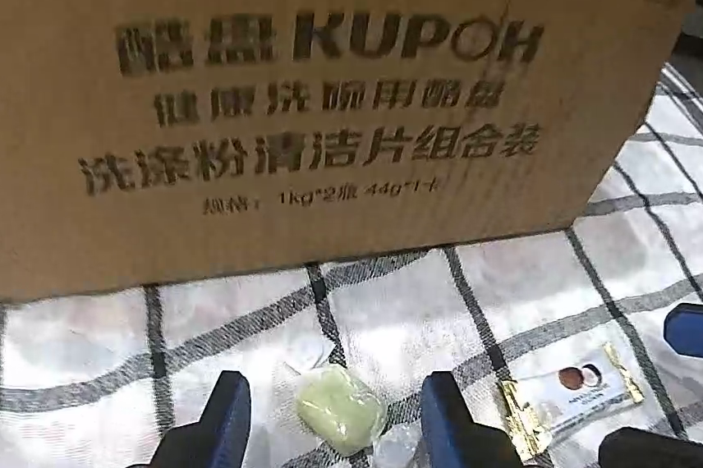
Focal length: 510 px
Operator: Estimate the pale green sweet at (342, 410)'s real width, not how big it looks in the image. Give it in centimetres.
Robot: 1.9 cm.
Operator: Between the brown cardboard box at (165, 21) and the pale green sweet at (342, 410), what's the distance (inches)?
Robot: 4.2 in.
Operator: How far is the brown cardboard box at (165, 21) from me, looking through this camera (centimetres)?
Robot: 9.0 cm.
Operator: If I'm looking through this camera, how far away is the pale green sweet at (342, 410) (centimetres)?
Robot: 13.6 cm.
